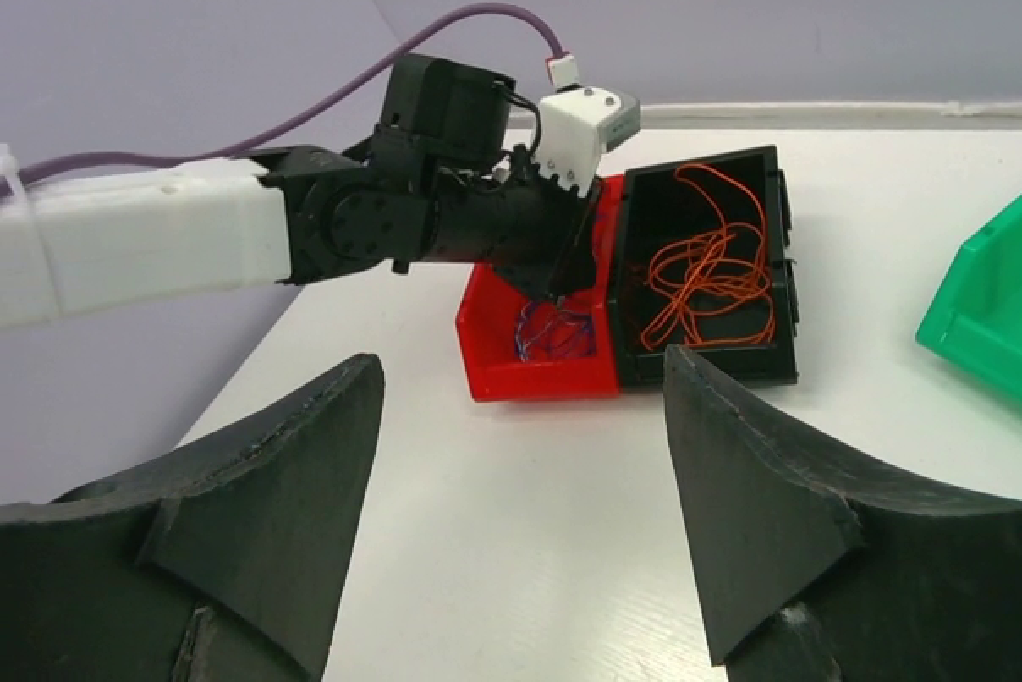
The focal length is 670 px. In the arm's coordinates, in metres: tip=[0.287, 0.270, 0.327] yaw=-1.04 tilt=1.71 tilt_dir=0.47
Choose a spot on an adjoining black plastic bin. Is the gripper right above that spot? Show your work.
Adjoining black plastic bin: pixel (664, 212)
Going straight down, the gripper lands: below the image
Gap right in the image ≈ 0.010 m
Gap up in the image ≈ 0.357 m
Image right, in the arm's axes = (cos(yaw), sin(yaw)) = (cos(-1.04), sin(-1.04)) = (0.506, -0.862)
Image up, in the arm's axes = (-sin(yaw), cos(yaw)) = (0.862, 0.506)
Move = gap right · image right + gap up · image up = 0.010 · (0.506, -0.862) + 0.357 · (0.862, 0.506) = (0.313, 0.172) m
Goal = tip + move = (0.287, 0.270) + (0.313, 0.172) = (0.600, 0.442) m
Length of the move = √(0.313² + 0.172²) = 0.357 m
Lined up (within 0.02 m)? 0.357 ≥ 0.02, so no
